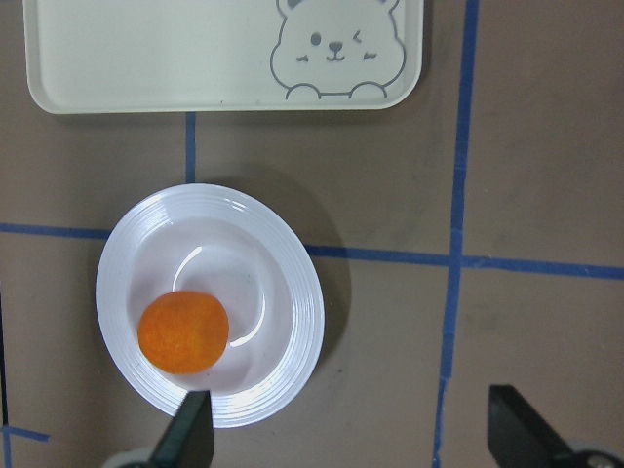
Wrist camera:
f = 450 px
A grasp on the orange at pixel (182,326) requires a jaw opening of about 76 mm.
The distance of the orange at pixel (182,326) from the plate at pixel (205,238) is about 83 mm.
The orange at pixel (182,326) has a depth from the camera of 379 mm.
